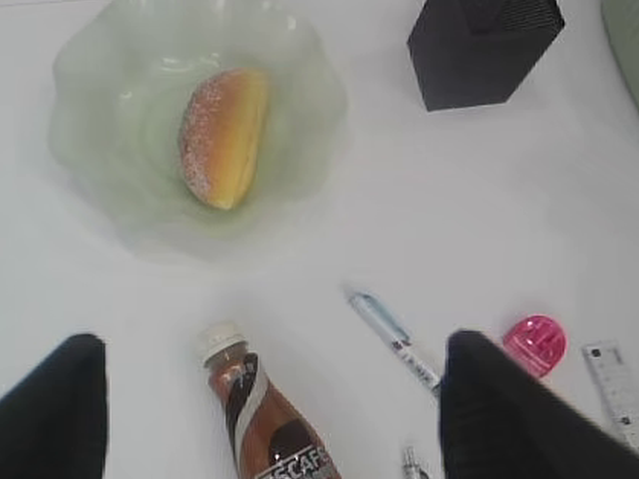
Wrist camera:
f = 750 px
I want to know how far the point at (55, 336) is from the camera. Report lengths in cm. -> 52.1cm
Not the pixel distance, the real one: how far is the coffee bottle @ (282, 473) from the point at (55, 336) (cm)? -> 18.7cm
From this vantage point, how far off is the coffee bottle @ (282, 473) (cm)? -> 46.3cm
Depth reading at the point at (260, 115) (cm)? -> 55.5cm
What depth would a depth sensor at the camera report for the point at (86, 192) (cm)? -> 56.2cm
Distance from camera to the point at (493, 80): does it exceed 27cm? Reply YES or NO. -> YES
I'd like the distance from the camera to the point at (586, 327). Report lengths in cm. -> 58.8cm
